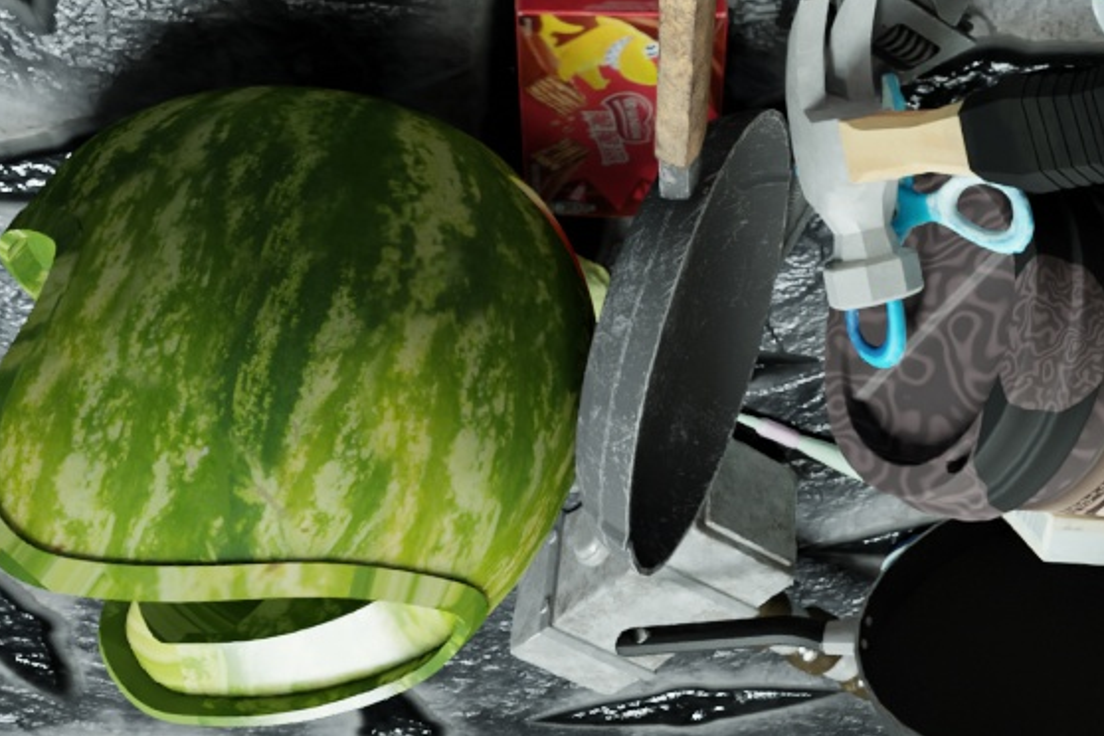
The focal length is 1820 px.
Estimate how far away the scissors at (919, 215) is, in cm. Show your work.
Edge pixels: (895, 72), (893, 367)
Actual span across the view ~ 12.9 cm
Span in the image = sqrt((895 - 893)**2 + (367 - 72)**2) = 295 px
Distance = focal length * actual span / span in the image = 1820 * 12.9 / 295 = 79.6 cm
